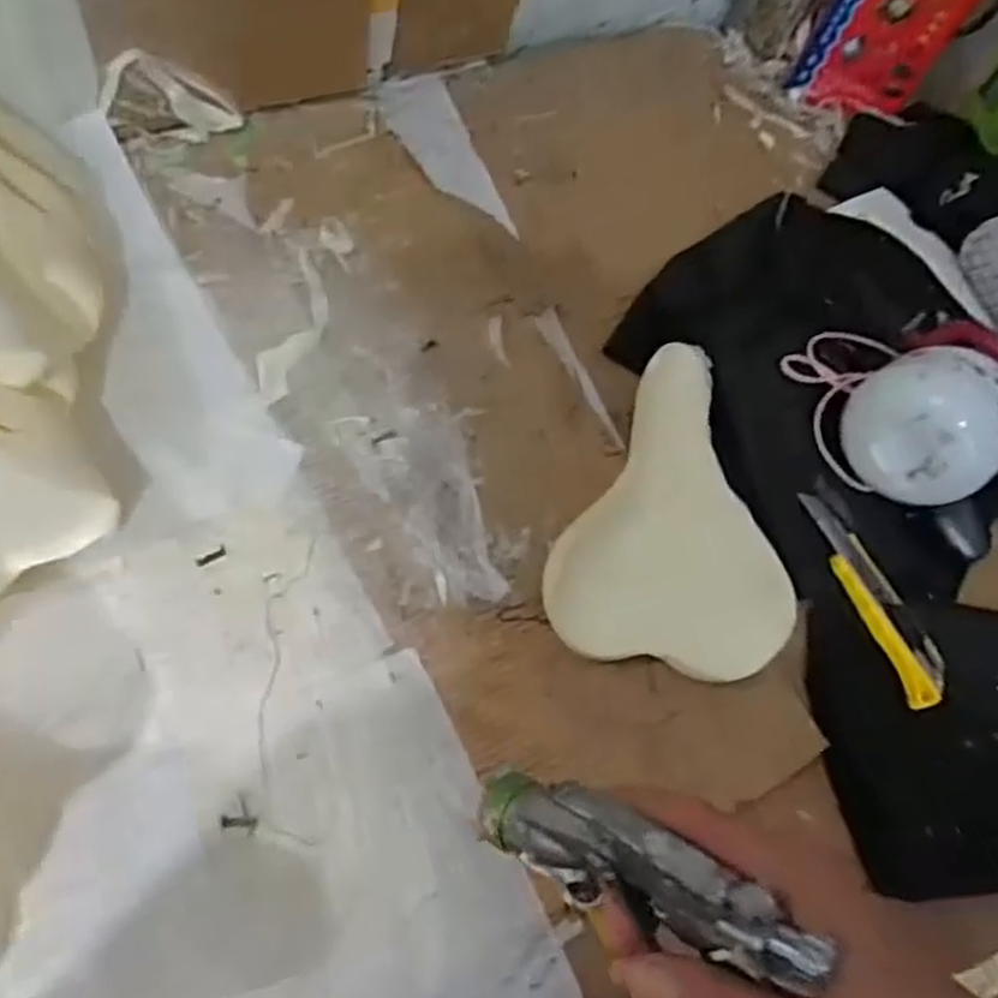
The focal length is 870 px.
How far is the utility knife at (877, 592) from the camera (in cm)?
65.6
